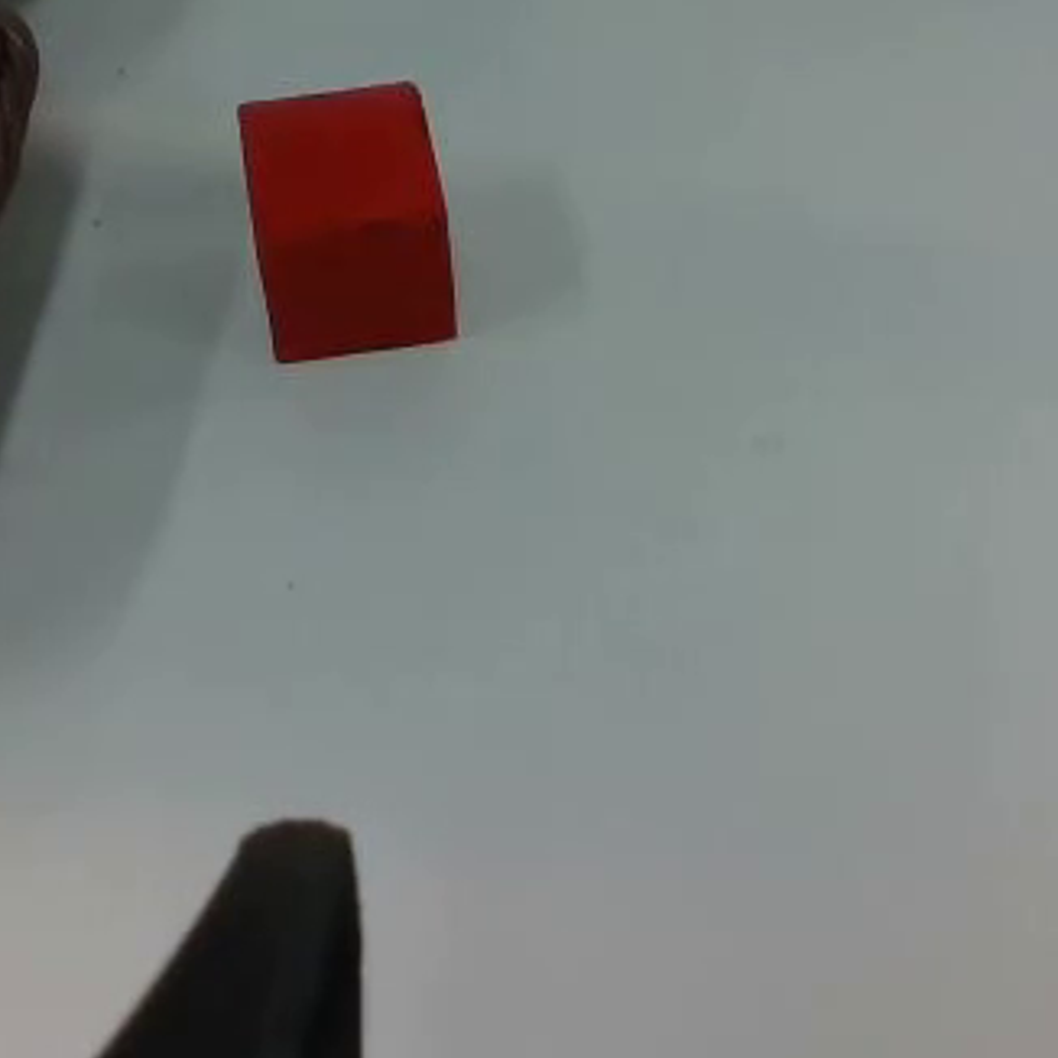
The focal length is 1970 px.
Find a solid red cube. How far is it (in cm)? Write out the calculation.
Position in the image: (345, 219)
Opposite edges: (331, 91), (367, 351)
Size in pixels = sqrt((367 - 331)^2 + (351 - 91)^2) = 262 px
Physical size: about 6.7 cm
Distance from the camera = focal length * physical size / size in pixels = 1970 * 6.7 / 262 = 50.4 cm
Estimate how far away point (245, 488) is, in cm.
49.1
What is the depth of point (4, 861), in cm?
42.8
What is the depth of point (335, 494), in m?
0.49
